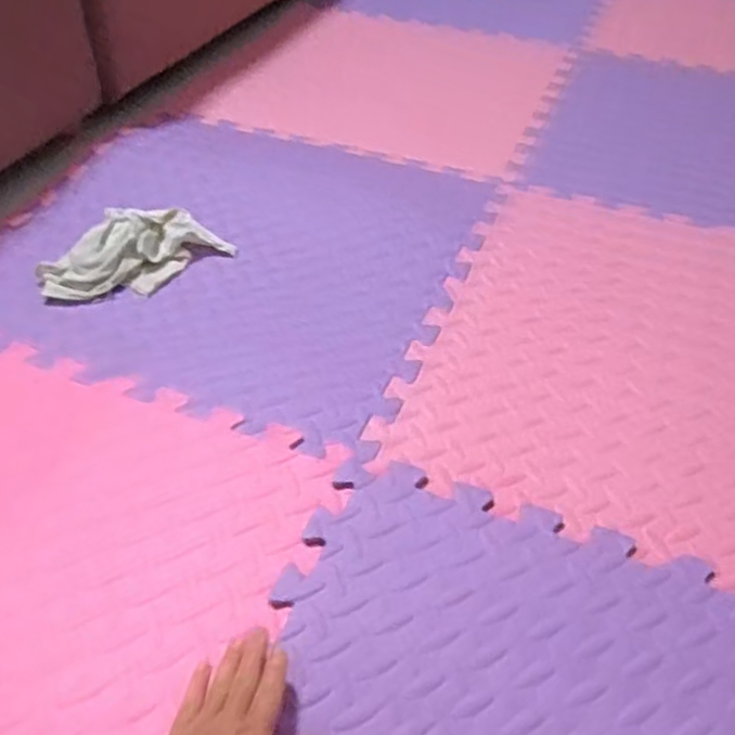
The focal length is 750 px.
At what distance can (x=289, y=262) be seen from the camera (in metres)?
0.973

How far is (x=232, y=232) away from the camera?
101.4 centimetres

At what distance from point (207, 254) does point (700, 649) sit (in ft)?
2.344

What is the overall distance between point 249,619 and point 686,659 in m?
0.349

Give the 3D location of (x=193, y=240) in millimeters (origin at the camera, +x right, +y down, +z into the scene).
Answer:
(-226, -166, 979)

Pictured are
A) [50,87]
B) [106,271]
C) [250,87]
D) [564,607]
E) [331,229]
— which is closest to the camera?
[564,607]

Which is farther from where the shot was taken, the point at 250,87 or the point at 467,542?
the point at 250,87

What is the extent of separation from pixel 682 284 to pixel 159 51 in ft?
3.086

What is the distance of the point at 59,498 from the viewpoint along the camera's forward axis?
27.72 inches

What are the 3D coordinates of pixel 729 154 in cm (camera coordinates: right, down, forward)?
(59.6, -35.1, 124.1)

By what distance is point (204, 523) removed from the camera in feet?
2.257

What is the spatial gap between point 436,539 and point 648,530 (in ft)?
0.640

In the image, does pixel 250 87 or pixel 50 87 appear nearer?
pixel 50 87

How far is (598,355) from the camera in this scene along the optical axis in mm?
851

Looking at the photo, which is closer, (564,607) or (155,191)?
(564,607)

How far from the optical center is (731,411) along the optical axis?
0.797 m

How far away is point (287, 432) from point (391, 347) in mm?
172

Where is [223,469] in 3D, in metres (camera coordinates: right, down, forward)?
(-0.139, 0.099, 0.729)

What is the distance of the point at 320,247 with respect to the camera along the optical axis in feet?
3.271

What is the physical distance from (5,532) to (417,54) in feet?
3.985

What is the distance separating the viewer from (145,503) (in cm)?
70.2

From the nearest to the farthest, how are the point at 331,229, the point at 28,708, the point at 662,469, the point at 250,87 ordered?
the point at 28,708 < the point at 662,469 < the point at 331,229 < the point at 250,87

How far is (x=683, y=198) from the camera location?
109.6 centimetres
